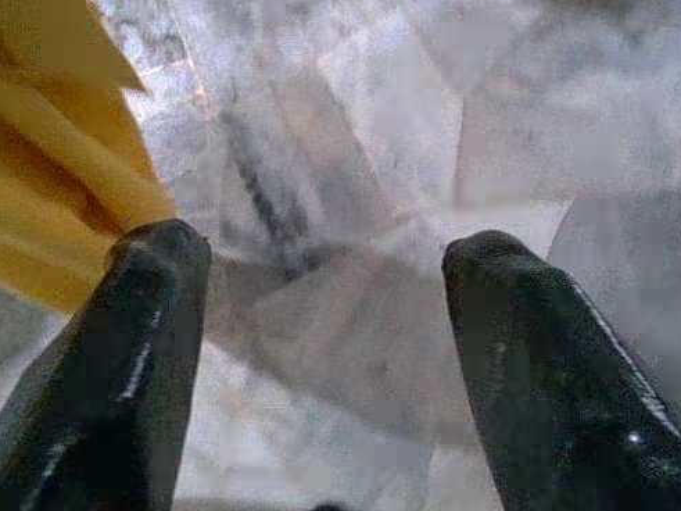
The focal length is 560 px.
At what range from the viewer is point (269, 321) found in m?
0.692

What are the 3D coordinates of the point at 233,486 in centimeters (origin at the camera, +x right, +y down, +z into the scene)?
(-12.4, 26.6, 64.6)

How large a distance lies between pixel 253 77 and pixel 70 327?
2.503 feet

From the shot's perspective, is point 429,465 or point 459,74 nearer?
point 429,465

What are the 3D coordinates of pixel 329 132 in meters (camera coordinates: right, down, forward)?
(-0.016, -0.165, 0.751)

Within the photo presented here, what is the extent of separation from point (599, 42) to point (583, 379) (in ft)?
2.817

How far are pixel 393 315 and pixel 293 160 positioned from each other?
24.1 centimetres

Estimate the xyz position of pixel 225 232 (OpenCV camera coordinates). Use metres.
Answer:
(-0.149, -0.029, 0.718)

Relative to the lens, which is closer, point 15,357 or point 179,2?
point 15,357

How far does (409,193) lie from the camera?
72.7 cm

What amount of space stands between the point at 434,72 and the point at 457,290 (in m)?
0.728

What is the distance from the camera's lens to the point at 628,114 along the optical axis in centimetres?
75.5

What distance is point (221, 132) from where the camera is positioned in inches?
29.67

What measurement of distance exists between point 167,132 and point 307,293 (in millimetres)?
297

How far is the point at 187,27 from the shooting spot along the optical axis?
2.639 feet

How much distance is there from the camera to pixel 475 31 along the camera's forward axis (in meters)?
0.791

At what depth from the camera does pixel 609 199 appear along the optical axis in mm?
719

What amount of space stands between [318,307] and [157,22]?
489mm

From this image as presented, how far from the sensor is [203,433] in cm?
65.9

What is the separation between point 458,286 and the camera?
98 millimetres

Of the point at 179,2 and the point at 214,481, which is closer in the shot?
the point at 214,481
